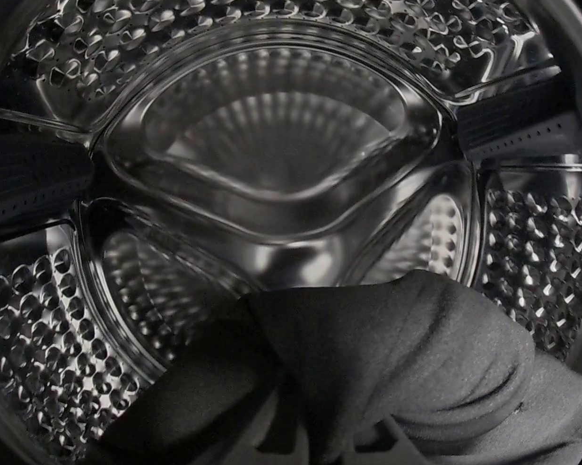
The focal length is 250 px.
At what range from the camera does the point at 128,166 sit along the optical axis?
0.761 ft

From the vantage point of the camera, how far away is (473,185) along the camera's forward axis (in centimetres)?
26.1

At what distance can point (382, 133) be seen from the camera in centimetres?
24.3

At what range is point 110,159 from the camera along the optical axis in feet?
0.74

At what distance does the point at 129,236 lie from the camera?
25.1 centimetres

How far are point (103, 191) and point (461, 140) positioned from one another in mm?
390

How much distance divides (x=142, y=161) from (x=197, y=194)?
109 millimetres

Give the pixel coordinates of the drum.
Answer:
(268, 124)

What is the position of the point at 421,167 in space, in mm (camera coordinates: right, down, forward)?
(152, -77, 259)

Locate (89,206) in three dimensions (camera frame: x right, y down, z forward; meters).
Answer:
(-0.224, -0.028, 0.231)

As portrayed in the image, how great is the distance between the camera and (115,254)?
252 millimetres

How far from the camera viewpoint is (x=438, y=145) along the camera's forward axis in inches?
9.86

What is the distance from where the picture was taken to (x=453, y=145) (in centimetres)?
24.8

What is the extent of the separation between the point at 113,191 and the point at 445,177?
0.39 m
